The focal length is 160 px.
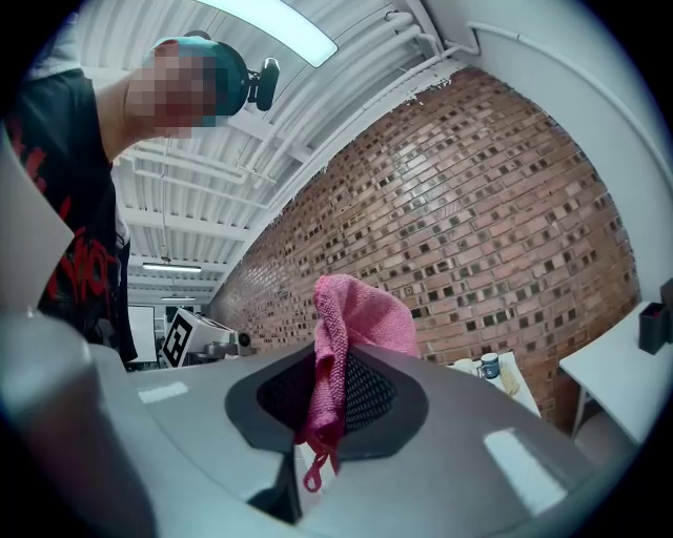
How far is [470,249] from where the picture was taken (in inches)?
23.47

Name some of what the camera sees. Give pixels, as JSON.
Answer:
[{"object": "cloth", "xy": [347, 326]}]

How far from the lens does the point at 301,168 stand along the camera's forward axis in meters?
1.328

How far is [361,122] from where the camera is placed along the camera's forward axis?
101.3 centimetres

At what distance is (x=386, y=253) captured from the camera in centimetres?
87.9

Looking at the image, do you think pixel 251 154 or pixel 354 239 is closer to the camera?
pixel 354 239

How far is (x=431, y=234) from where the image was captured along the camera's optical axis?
721mm

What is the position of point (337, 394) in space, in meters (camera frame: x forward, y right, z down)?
(0.084, 0.001, 0.085)

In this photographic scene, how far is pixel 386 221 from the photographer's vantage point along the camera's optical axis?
894 mm

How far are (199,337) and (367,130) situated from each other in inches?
58.33

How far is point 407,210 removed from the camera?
81.1cm

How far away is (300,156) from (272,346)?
2.070m

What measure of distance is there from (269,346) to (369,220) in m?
1.769

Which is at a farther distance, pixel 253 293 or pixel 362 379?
pixel 253 293

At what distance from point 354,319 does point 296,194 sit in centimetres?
169.3

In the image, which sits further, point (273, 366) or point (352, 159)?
point (352, 159)

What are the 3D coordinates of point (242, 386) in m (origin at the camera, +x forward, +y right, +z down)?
(0.047, -0.036, 0.048)

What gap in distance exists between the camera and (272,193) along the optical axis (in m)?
1.906
